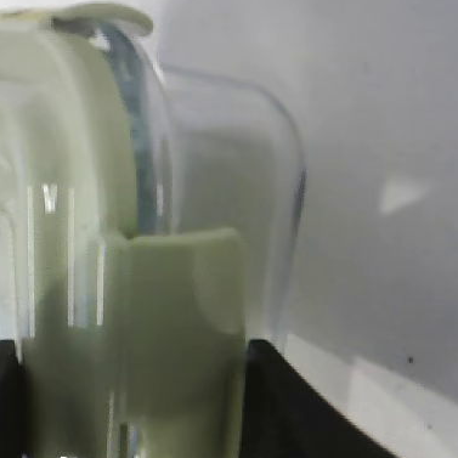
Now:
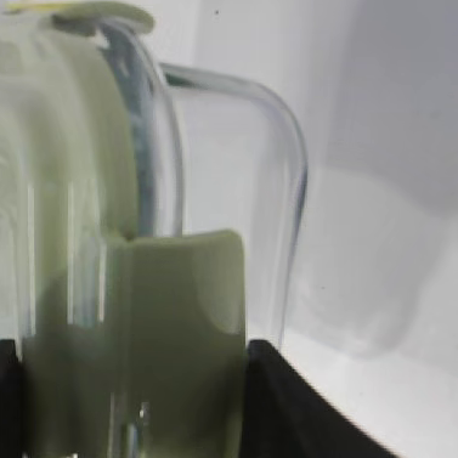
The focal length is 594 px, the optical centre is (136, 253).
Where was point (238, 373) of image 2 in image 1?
on the gripper
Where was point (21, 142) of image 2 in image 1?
moved
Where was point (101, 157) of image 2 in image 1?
moved
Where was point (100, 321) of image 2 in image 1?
moved
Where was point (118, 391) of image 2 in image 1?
moved
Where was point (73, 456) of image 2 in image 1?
moved
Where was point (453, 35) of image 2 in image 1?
out of view
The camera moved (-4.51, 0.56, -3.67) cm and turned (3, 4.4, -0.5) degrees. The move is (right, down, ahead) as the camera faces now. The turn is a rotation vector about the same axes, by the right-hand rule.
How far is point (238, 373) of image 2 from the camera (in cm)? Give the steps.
In image 1: it moves with the camera, so can't triangulate
Depth ≈ 10.6 cm
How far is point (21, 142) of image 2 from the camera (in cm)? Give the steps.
In image 1: it moved, so can't triangulate
Depth ≈ 10.3 cm
